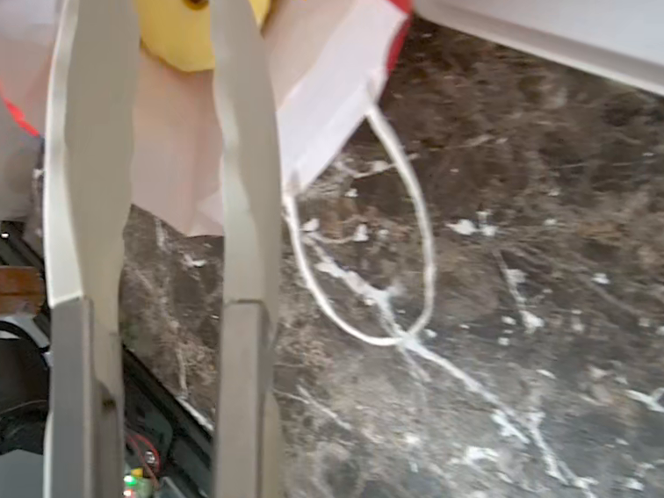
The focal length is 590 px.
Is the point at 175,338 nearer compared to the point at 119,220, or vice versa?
the point at 119,220

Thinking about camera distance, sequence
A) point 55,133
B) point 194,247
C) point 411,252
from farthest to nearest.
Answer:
point 194,247 → point 411,252 → point 55,133

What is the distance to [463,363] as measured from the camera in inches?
13.79

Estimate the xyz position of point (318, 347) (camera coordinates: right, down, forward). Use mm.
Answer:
(-12, 62, 404)

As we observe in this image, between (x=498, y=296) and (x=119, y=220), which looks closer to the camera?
(x=119, y=220)

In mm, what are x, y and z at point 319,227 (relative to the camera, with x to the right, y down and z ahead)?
(-12, -13, 409)

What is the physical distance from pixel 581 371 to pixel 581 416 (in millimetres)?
20

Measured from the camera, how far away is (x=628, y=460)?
307 millimetres

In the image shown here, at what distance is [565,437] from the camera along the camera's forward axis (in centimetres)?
32.2

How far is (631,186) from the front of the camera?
31.4cm

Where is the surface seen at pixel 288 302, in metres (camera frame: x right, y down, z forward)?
(-0.033, 0.036, 0.421)

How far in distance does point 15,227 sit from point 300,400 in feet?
1.55

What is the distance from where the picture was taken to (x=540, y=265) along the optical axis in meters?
0.33

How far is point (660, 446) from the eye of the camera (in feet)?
0.99

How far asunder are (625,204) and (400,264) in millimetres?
110

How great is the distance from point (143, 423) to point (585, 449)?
0.34 metres

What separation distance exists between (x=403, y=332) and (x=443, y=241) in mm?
54

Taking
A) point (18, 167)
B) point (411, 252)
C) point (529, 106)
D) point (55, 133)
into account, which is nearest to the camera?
point (55, 133)

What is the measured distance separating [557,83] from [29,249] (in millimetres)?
562

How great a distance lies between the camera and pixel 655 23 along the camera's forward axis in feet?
1.02

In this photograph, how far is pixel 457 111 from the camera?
36.1 cm

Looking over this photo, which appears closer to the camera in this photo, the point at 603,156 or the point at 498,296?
the point at 603,156

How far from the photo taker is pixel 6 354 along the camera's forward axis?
1.414ft
